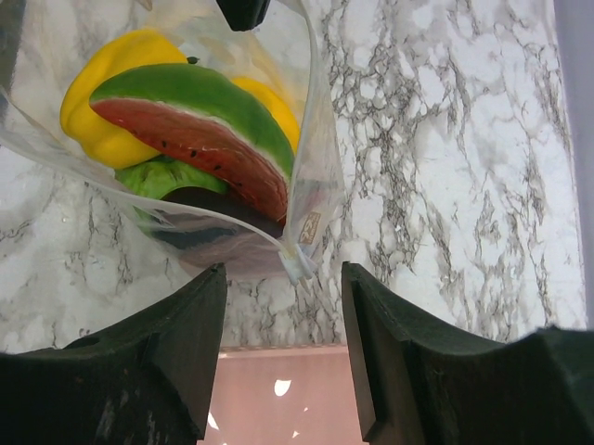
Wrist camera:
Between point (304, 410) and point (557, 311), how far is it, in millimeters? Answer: 376 millimetres
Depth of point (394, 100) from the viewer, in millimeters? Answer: 456 millimetres
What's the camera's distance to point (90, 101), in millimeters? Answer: 197 millimetres
